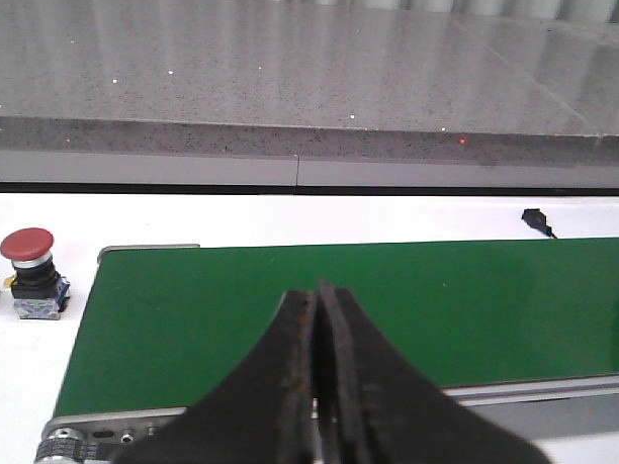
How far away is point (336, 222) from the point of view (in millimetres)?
587

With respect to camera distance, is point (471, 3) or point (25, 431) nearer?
point (25, 431)

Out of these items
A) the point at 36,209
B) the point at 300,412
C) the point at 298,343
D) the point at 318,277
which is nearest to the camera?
the point at 300,412

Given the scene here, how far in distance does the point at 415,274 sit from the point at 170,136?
0.32 metres

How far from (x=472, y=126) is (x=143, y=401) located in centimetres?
47.8

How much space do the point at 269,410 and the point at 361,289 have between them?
340mm

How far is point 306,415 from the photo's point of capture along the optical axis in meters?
0.07

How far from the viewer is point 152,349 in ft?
1.11

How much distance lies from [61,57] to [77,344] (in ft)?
1.64

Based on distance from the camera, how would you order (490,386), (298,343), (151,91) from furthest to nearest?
(151,91) → (490,386) → (298,343)

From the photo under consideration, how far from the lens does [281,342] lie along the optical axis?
91 millimetres

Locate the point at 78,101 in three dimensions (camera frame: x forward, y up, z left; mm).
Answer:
(570, 150, 265)

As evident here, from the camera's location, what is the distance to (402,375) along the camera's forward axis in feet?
0.26

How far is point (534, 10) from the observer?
1.12 metres

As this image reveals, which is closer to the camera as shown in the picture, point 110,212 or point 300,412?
point 300,412

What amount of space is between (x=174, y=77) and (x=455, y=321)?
483 millimetres

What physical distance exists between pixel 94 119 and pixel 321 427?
0.52 m

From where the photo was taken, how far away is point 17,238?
0.41 meters

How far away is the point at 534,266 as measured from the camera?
0.44 meters

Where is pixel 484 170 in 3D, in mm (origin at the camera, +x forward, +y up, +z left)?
(644, 81, -229)

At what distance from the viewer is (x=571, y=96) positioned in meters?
0.71

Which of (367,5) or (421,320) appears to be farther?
(367,5)

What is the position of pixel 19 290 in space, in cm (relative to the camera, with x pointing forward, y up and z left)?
(41.7, -4.8, 23.8)
